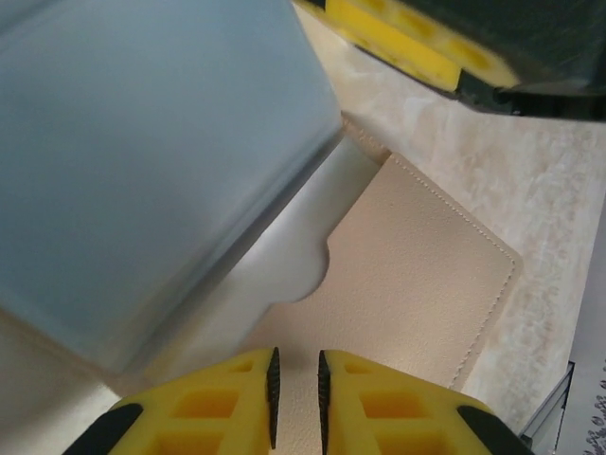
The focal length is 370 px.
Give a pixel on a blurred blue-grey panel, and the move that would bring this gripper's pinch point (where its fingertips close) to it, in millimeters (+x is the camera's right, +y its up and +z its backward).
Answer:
(142, 160), offset (-38, 51, 5)

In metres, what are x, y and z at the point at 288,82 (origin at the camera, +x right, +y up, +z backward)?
(-0.003, 0.045, -0.114)

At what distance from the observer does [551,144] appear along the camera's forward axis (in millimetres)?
299

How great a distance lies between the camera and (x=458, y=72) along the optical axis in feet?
0.350

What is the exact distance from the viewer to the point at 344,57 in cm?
12.7

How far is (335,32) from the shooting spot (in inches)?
4.84

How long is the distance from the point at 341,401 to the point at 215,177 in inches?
2.59

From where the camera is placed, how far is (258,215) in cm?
11.5

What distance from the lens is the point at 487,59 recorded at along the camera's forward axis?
6.2 centimetres

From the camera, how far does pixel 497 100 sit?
11.1 centimetres

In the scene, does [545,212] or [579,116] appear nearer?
[579,116]

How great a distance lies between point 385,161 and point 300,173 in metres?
0.040

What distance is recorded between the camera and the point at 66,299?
0.273 ft

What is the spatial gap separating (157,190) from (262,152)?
0.111 feet

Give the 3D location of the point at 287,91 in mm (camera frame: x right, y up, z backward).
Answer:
(-3, 43, -114)

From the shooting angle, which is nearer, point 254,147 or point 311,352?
point 254,147

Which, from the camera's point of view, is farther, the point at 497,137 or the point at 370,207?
the point at 497,137

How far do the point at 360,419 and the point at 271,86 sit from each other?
0.090 metres
